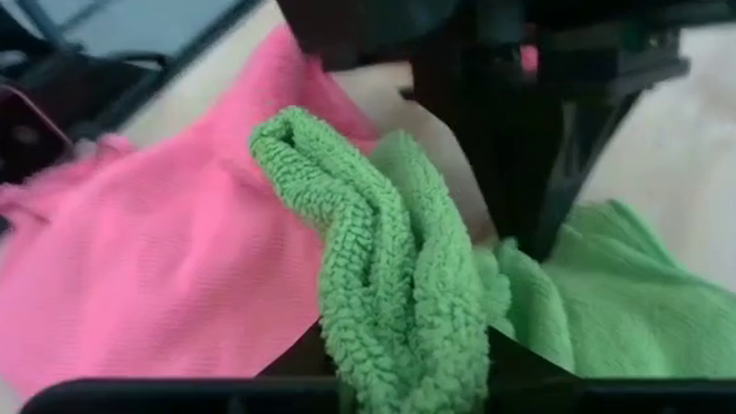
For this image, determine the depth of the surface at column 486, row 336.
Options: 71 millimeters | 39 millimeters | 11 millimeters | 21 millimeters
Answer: 71 millimeters
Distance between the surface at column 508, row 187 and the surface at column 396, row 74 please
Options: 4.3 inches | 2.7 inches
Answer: 4.3 inches
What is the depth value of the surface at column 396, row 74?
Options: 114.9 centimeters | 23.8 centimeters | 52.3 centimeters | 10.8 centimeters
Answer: 23.8 centimeters
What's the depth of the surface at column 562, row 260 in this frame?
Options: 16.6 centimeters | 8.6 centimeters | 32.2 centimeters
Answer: 16.6 centimeters
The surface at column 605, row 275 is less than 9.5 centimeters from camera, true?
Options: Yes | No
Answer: No
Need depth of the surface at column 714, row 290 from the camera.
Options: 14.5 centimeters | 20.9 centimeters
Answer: 14.5 centimeters
